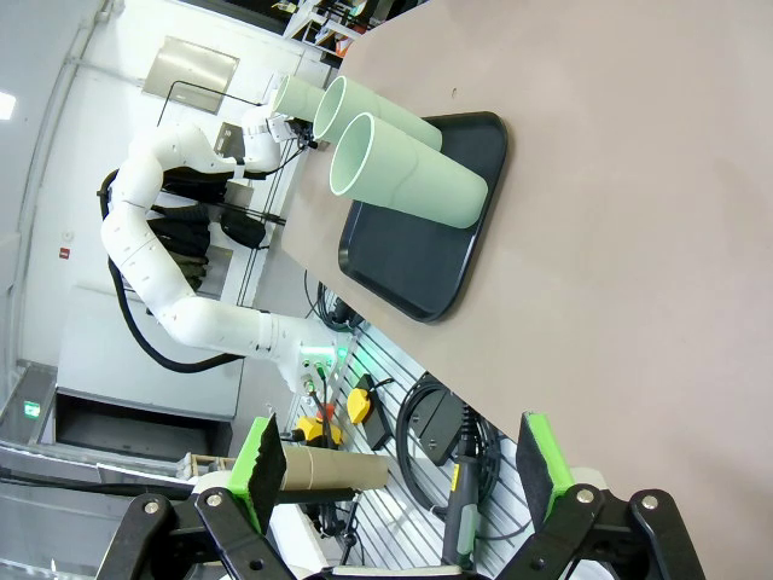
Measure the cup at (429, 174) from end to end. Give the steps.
Real span ≈ 16.9 cm
Edges: (336, 149), (487, 190)
Span in pixels = √((487 - 336)² + (190 - 149)²) = 156 px
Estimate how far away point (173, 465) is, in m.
4.154
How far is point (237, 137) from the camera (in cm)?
384.2
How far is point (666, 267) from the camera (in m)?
0.282
